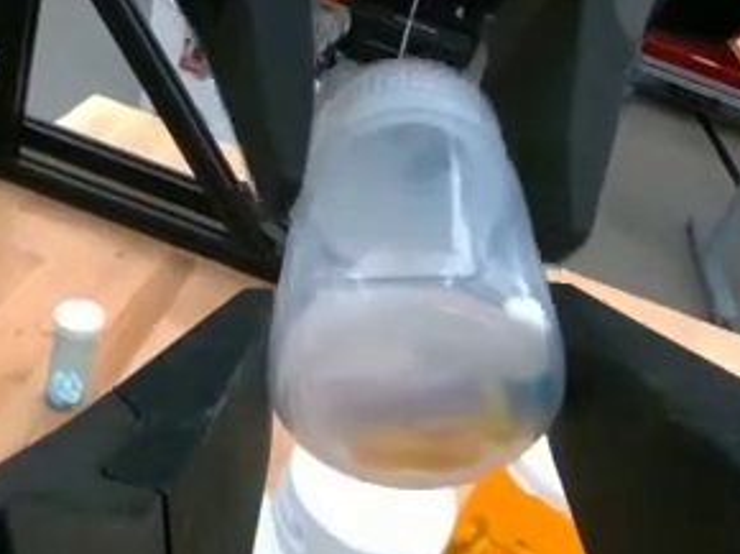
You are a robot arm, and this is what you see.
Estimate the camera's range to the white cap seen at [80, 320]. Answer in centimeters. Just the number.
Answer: 44.0
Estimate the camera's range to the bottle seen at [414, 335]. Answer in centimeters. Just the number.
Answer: 8.6
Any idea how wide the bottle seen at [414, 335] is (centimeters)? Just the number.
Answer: 3.0
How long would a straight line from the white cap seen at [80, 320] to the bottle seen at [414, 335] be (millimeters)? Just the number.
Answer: 385
